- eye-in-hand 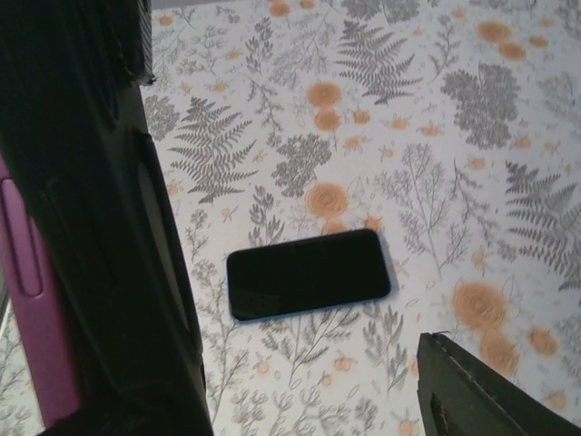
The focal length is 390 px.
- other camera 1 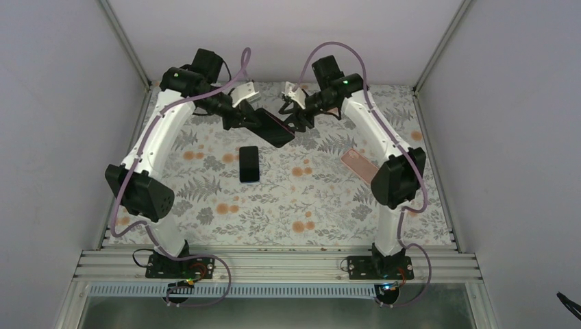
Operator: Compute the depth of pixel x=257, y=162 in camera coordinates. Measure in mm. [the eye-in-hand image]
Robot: 431
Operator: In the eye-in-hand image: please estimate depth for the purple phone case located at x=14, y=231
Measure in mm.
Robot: 55
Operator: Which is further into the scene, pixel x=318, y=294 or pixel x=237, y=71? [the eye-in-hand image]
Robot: pixel x=237, y=71
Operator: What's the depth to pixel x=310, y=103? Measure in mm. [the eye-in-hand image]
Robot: 464
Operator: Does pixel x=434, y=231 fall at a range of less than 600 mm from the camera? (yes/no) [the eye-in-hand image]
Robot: Yes.
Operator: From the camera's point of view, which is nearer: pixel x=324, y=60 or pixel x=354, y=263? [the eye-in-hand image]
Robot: pixel x=354, y=263
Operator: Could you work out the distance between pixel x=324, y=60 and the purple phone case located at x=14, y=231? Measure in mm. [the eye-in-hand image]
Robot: 489
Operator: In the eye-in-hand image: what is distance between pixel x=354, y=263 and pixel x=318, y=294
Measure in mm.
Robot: 44
